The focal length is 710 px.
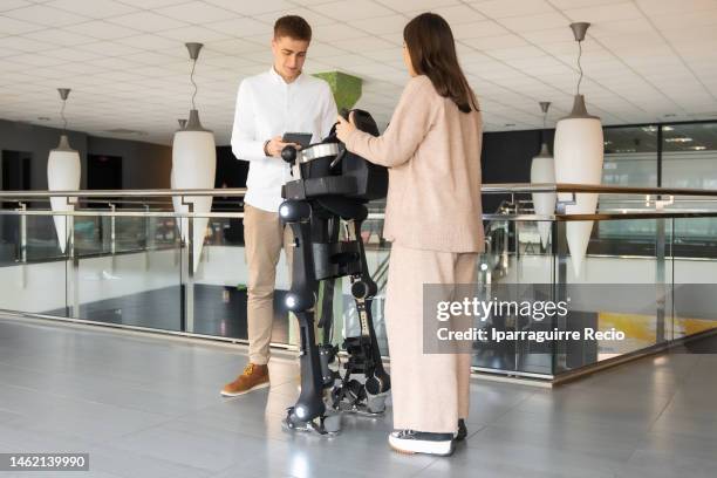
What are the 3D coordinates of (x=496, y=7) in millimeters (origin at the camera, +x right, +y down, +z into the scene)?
(1052, -1769, 5430)

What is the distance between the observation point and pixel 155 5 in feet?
17.9

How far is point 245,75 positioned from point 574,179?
4.06 metres

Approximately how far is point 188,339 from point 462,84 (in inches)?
102

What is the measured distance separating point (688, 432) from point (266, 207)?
1778 millimetres

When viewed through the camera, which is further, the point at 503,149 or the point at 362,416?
the point at 503,149

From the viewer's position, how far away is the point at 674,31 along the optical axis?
6180mm

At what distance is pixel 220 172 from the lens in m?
19.2

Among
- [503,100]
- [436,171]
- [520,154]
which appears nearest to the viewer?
[436,171]

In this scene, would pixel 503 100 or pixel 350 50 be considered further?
pixel 503 100

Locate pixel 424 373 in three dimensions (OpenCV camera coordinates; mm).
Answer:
(209, 425, 2248)

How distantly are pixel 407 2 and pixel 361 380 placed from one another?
128 inches

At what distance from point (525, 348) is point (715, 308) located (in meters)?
2.58

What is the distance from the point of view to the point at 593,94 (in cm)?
965

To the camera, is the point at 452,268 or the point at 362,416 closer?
the point at 452,268

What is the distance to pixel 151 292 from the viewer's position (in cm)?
560

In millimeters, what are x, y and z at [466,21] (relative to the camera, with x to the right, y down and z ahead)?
(890, -1784, 5832)

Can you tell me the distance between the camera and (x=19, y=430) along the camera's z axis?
2.52 meters

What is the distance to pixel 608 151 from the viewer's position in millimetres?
14242

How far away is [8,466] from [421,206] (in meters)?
1.50

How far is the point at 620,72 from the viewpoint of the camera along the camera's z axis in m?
8.05

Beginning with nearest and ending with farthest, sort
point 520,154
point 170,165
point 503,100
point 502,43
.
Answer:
point 502,43 < point 503,100 < point 520,154 < point 170,165

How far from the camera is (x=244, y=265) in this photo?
543 centimetres
